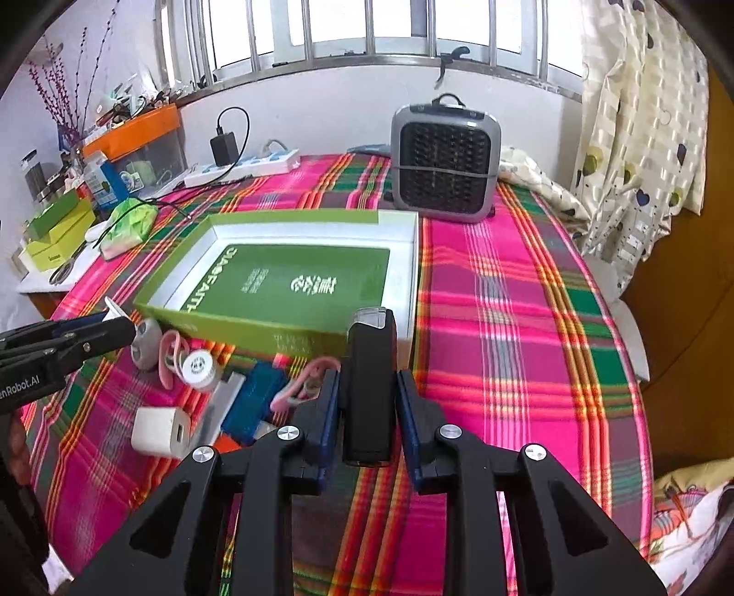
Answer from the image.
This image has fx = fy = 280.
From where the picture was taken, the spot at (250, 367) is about 186 mm away.
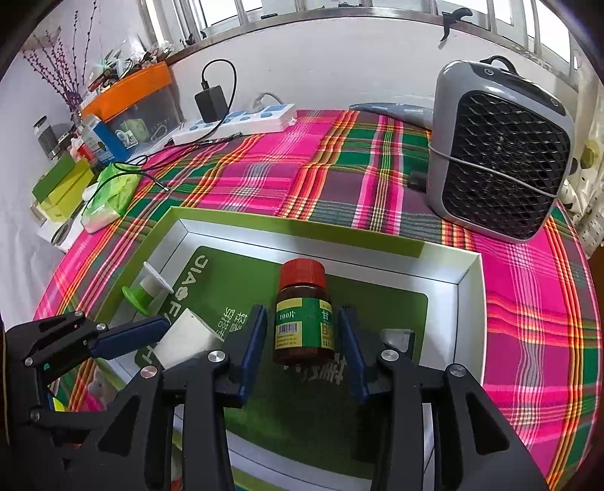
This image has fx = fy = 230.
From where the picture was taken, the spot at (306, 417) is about 102 mm away.
